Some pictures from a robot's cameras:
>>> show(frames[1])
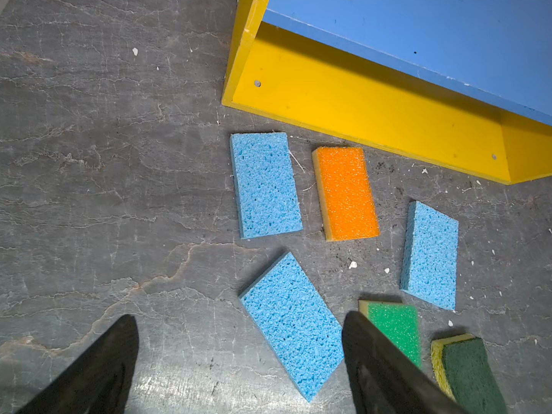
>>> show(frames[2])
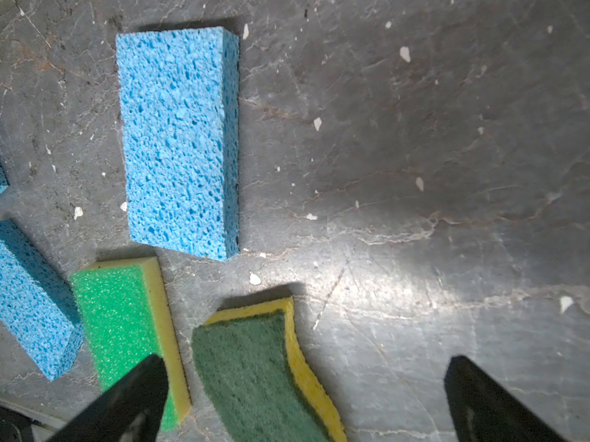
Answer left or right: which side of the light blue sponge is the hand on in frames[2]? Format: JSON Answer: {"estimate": "right"}
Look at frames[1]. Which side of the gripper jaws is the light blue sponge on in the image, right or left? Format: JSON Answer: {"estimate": "right"}
